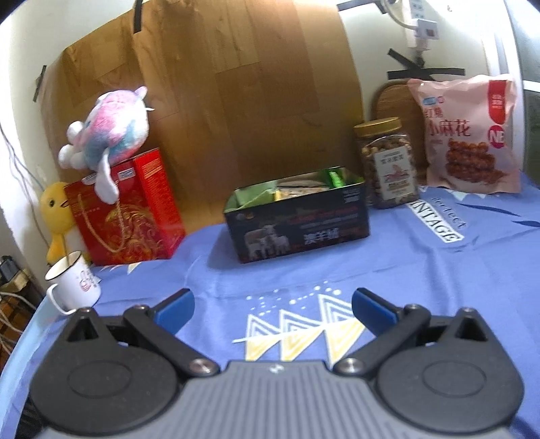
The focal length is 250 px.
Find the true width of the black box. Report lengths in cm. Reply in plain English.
The black box: about 20.2 centimeters.
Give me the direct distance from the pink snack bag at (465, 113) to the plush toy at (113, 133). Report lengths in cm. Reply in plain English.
It comes to 62.6 centimeters.
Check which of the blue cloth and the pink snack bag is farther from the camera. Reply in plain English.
The more distant is the pink snack bag.
